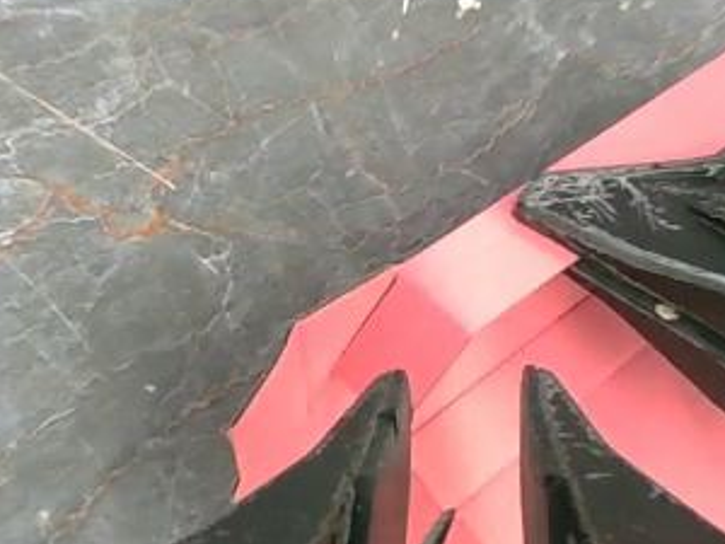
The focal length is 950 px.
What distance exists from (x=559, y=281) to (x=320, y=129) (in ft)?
0.289

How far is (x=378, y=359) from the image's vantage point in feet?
0.675

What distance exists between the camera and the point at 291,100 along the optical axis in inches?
11.52

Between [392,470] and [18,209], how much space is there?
0.174 meters

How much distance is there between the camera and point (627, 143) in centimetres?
22.9

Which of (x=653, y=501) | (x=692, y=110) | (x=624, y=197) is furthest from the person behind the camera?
(x=692, y=110)

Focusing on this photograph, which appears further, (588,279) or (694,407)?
(694,407)

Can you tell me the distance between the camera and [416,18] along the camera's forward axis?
0.315 metres

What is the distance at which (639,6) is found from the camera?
0.346 m

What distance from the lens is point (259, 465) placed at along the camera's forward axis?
21.6 centimetres

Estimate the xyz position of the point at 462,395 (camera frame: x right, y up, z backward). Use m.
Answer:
(0.029, -0.036, -0.274)

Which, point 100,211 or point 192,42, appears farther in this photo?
point 192,42

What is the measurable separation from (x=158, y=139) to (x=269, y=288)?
2.09 inches

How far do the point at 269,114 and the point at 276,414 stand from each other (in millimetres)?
113

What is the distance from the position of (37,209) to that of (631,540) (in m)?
0.214

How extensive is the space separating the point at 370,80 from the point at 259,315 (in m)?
0.086

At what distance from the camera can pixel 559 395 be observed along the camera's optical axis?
0.134 meters

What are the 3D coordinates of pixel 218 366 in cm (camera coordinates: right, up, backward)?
(-3.8, -2.5, -26.1)

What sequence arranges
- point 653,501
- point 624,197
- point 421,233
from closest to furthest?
point 653,501 < point 624,197 < point 421,233

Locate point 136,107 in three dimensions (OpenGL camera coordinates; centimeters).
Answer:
(-6.3, 4.7, -27.9)

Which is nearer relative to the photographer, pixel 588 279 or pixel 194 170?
pixel 588 279

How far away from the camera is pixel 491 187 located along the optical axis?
0.302 metres

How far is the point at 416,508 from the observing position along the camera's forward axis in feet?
0.839
